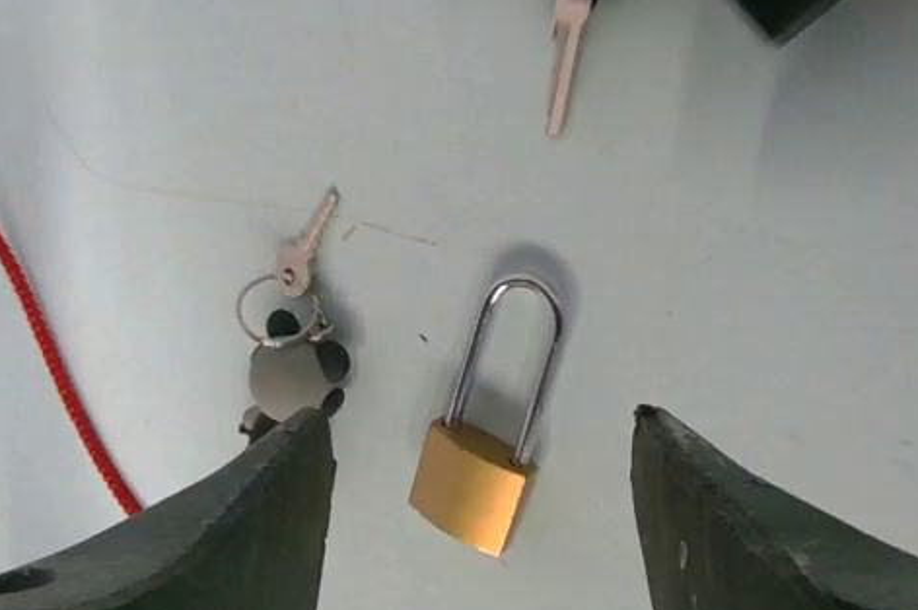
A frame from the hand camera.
Operator: Would you need to slide right to line up with the panda charm at (298, 373)? Yes or no?
Robot: no
Operator: Sighting down the gripper, is the key at (298, 249) within 3 cm of that line? Yes or no?
Robot: no
Operator: Which direction and how far sideways to align the fingertips with the brass padlock in cm?
Robot: 0.2 cm left, roughly.
Operator: If the end effector travels 20 cm straight along where it's pointed, does it stop short of the key at (298, 249)? Yes or no?
Robot: no
Operator: Report the distance the panda charm at (298, 373) lies ahead of the fingertips along the gripper's heading. In cm, please.
Robot: About 5.7 cm along the axis.
